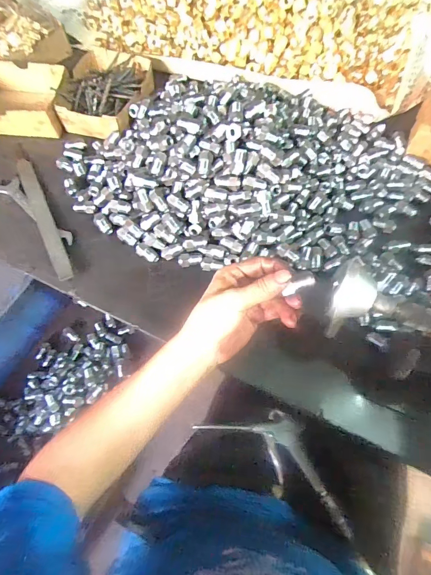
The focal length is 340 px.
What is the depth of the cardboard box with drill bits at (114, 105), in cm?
61.7
